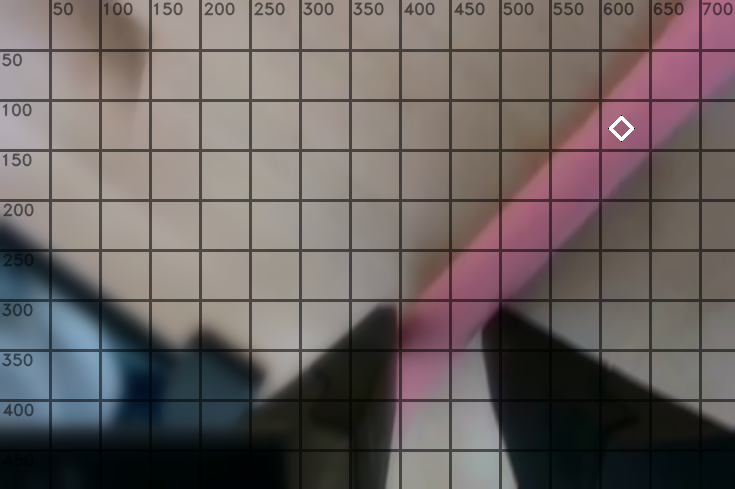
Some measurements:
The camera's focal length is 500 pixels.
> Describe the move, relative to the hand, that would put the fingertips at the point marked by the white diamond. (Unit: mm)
23 mm to the right, 45 mm up and 22 mm back
